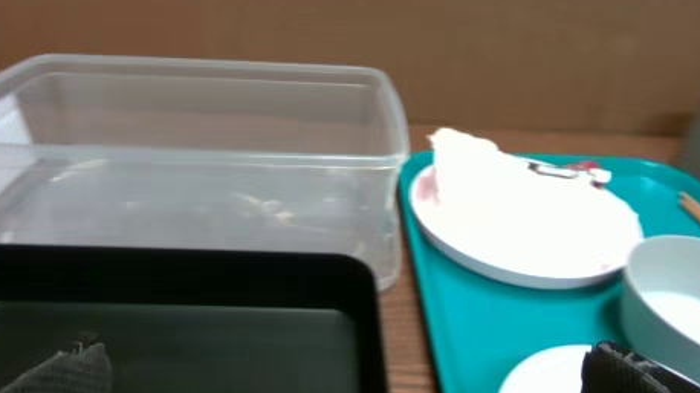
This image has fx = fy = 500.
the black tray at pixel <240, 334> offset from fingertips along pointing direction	16.7 cm
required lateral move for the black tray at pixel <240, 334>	left
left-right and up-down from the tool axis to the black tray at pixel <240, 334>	6.6 cm to the left / 14.8 cm down
